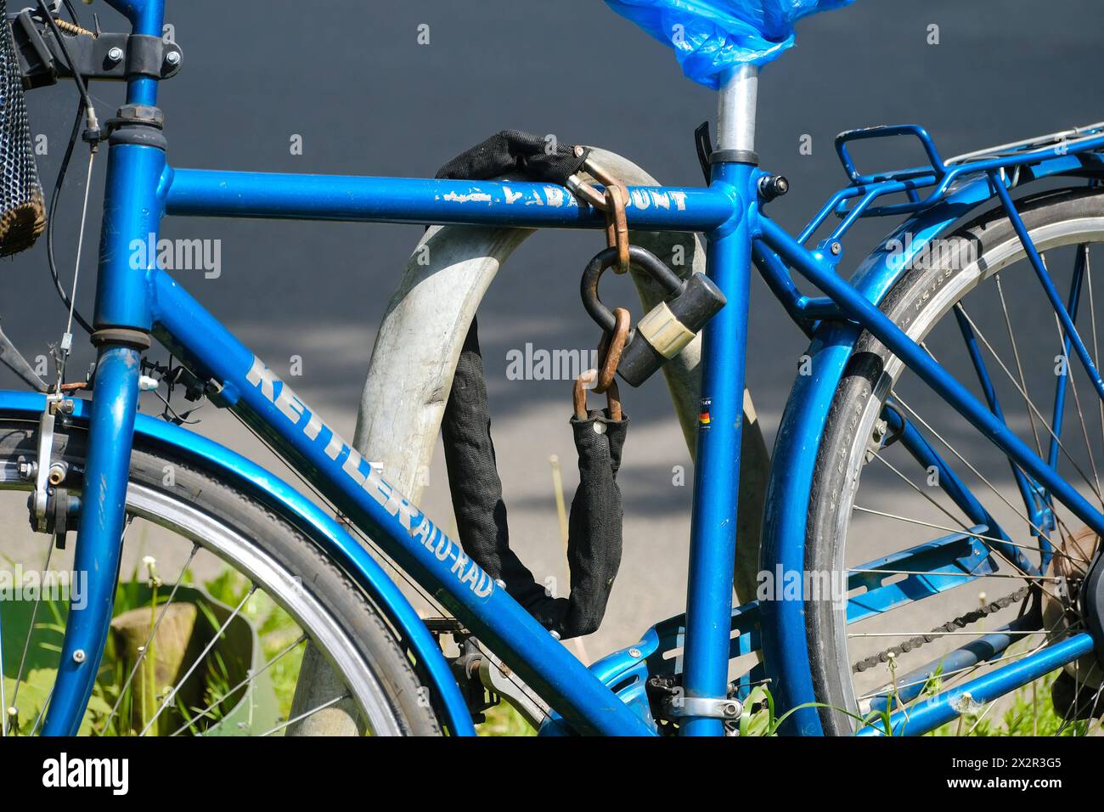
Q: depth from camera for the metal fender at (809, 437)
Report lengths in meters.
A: The camera sees the metal fender at (809, 437) at a depth of 1.62 m.
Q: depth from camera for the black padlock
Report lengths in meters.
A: The camera sees the black padlock at a depth of 1.50 m.
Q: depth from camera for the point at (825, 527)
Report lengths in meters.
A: The camera sees the point at (825, 527) at a depth of 1.61 m.
